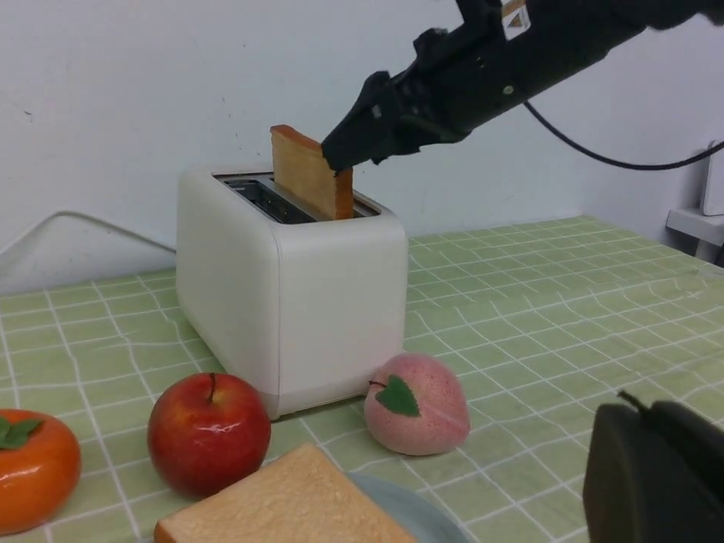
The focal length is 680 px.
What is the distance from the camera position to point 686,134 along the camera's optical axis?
48.33 inches

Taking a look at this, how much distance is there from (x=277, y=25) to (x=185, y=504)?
0.547 m

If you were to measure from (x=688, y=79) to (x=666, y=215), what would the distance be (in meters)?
0.253

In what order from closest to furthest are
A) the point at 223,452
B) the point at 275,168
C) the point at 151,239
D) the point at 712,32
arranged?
the point at 223,452, the point at 275,168, the point at 151,239, the point at 712,32

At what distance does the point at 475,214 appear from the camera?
1067mm

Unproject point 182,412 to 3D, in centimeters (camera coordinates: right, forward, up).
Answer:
(-11.4, 43.4, -9.0)

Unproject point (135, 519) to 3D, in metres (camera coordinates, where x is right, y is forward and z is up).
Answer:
(-0.144, 0.436, -0.158)

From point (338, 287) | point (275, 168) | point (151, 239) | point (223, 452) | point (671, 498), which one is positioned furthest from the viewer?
point (151, 239)

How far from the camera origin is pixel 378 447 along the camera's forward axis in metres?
0.526

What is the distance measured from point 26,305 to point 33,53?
0.818 feet

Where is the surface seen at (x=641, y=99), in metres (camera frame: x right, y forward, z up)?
(0.463, 1.128, 0.284)

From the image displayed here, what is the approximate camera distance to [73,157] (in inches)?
28.73

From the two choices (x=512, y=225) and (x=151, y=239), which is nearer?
(x=151, y=239)

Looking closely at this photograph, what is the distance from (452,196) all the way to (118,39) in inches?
20.30

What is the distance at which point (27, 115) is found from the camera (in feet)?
2.272

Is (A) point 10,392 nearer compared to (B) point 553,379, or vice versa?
(A) point 10,392

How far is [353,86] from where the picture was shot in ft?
2.819

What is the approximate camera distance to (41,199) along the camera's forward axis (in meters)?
0.729

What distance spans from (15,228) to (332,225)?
0.410 metres

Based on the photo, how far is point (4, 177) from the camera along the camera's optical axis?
2.310ft

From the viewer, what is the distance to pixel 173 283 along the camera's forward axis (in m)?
0.791

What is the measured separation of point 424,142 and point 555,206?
743mm

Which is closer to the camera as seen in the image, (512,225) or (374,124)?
(374,124)
